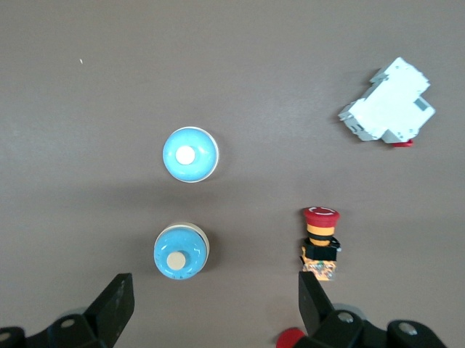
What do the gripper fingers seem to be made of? They seem to be made of black plastic.
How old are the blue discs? I can't tell their age from the photo.
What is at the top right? It is a light grey circuit breaker with a bit of red at one end.
How far are the tips of the gripper jaws from the red-capped push button near (320, 242), in cm? Tell me briefly. About 17.8 cm straight-line.
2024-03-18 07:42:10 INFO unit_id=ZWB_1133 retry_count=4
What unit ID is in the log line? The unit ID is ZWB_1133.
